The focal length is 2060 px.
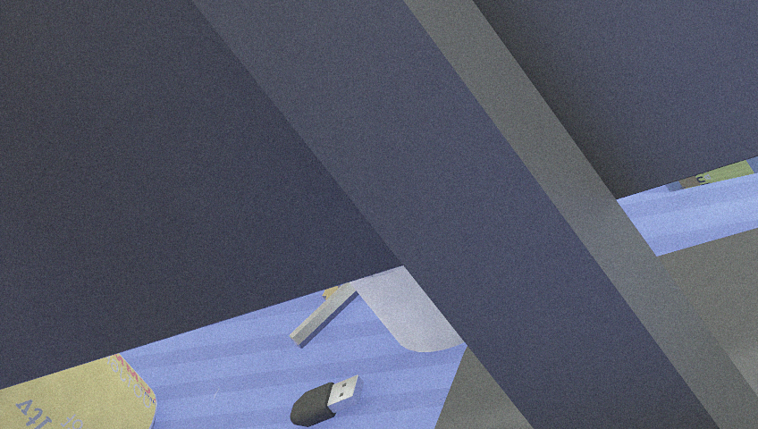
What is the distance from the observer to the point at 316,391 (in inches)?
30.80

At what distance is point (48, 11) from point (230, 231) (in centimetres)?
9.0

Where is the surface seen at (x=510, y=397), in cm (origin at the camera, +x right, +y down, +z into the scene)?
(3.9, 5.4, 60.7)

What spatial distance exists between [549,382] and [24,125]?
0.18 metres

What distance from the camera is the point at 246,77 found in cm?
59.0

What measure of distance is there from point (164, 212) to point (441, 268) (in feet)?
0.34

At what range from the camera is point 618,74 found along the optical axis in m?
0.55

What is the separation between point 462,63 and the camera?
53.2cm

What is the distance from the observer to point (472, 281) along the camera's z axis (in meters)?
0.58

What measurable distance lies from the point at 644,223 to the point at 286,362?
6.56 inches

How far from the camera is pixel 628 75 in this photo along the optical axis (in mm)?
546

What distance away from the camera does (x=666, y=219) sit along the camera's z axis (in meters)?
0.74

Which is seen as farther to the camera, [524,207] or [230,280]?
[230,280]

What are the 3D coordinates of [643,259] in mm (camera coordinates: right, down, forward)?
(74, 13, 579)

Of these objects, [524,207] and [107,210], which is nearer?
[524,207]

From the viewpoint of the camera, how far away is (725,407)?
23.37 inches

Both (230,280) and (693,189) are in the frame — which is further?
(693,189)

